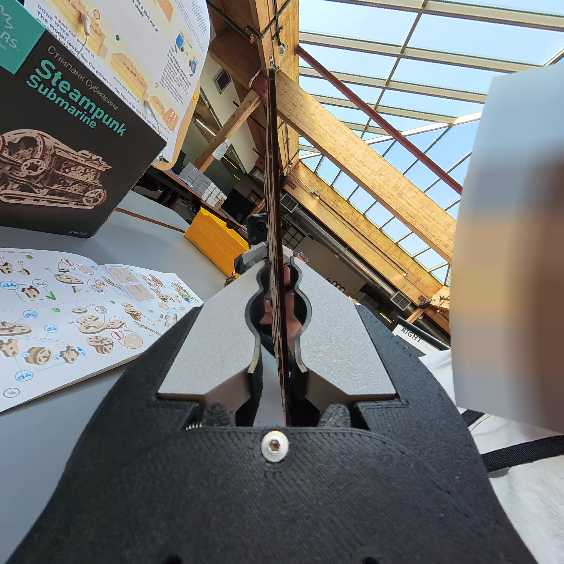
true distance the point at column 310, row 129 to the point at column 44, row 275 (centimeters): 521.6
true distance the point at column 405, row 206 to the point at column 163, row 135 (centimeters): 475.1
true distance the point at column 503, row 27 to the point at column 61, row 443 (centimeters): 613.7
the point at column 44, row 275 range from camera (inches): 8.2
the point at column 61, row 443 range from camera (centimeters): 13.5
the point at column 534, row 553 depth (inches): 6.1
